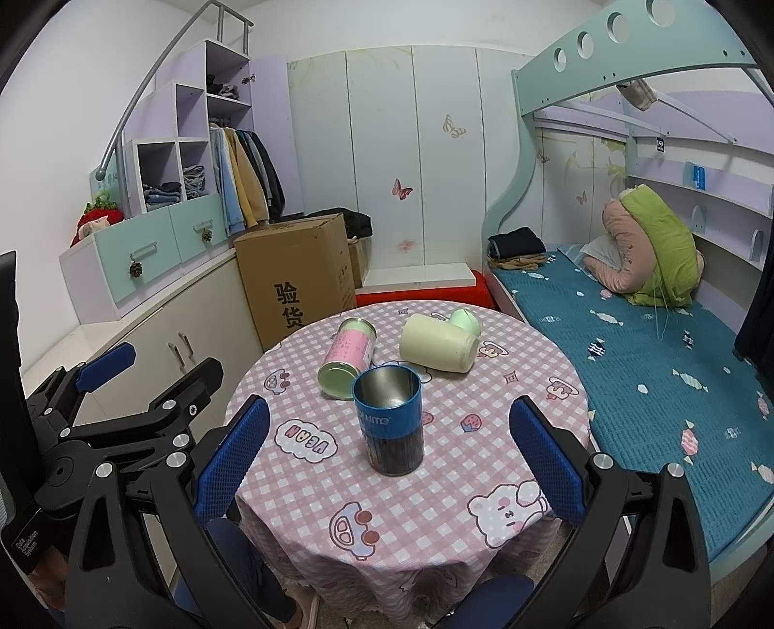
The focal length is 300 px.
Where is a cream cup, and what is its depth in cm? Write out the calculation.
Position in the image: (439, 342)
Endpoints: (401, 334), (475, 355)
Apparent size = sqrt((475 - 401)**2 + (355 - 334)**2) = 77 px
Actual size ~ 11.3 cm
Distance = focal length * actual size / apparent size = 300 * 11.3 / 77 = 44.0 cm
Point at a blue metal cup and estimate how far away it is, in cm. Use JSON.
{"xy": [389, 420], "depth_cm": 25.4}
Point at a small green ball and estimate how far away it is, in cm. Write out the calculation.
Position in the image: (464, 320)
Endpoints: (453, 313), (480, 329)
Apparent size = sqrt((480 - 453)**2 + (329 - 313)**2) = 31 px
Actual size ~ 5.4 cm
Distance = focal length * actual size / apparent size = 300 * 5.4 / 31 = 52.3 cm
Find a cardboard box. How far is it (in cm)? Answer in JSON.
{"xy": [300, 280], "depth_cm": 120.4}
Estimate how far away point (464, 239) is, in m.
1.787
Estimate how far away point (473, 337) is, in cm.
42.1
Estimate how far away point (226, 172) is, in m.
1.138
